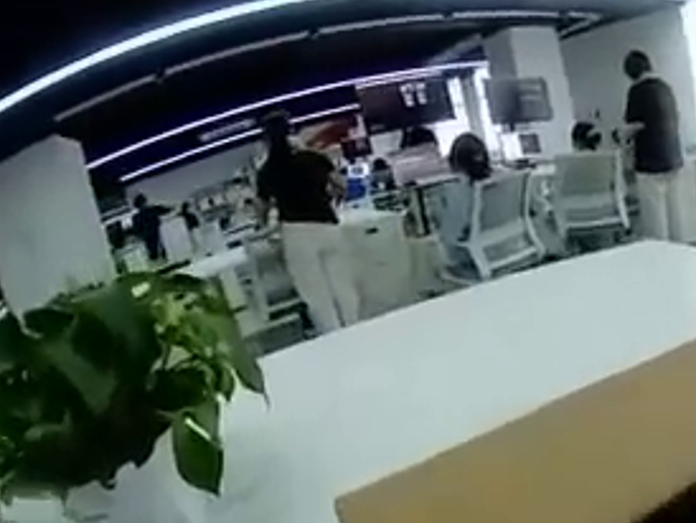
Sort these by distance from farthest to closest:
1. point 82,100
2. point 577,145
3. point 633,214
point 82,100 → point 633,214 → point 577,145

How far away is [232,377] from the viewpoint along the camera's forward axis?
58.0 cm

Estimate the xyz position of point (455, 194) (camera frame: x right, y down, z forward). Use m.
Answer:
(0.529, -0.351, 2.674)

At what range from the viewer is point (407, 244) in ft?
10.40

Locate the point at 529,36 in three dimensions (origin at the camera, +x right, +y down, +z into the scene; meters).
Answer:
(1.905, -2.733, 5.626)

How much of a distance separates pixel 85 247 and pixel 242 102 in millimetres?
2373

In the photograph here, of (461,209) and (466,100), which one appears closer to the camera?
(461,209)

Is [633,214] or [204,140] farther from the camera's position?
[204,140]

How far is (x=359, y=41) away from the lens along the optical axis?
5.59 meters

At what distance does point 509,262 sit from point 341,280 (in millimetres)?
899

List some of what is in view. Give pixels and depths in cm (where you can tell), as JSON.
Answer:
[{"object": "shoe box", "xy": [684, 514]}, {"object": "potted plant", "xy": [100, 387], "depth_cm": 37.2}]

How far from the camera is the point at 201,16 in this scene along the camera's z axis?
140.88 inches

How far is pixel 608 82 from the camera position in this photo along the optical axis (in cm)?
527.0

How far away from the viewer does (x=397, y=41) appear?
19.320ft

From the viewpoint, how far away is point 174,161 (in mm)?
6129

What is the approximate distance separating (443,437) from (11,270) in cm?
549.8

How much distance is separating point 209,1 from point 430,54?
335.1cm

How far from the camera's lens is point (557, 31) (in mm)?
5674
